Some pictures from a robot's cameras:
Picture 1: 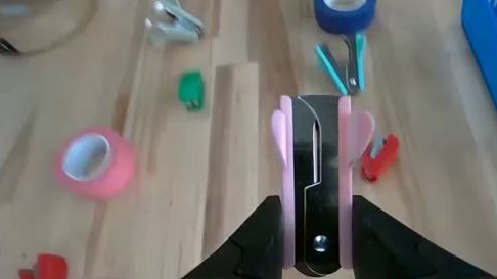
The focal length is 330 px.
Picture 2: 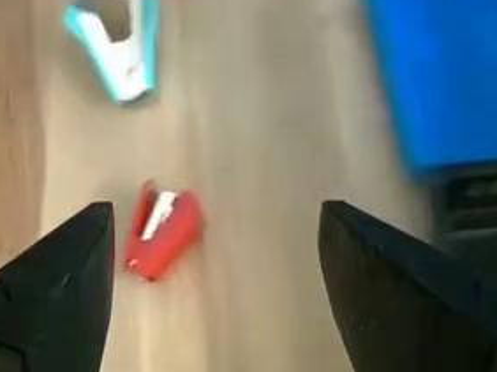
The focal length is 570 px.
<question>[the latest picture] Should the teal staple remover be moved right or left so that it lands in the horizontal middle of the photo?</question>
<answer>right</answer>
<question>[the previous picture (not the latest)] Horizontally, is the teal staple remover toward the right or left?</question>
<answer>right</answer>
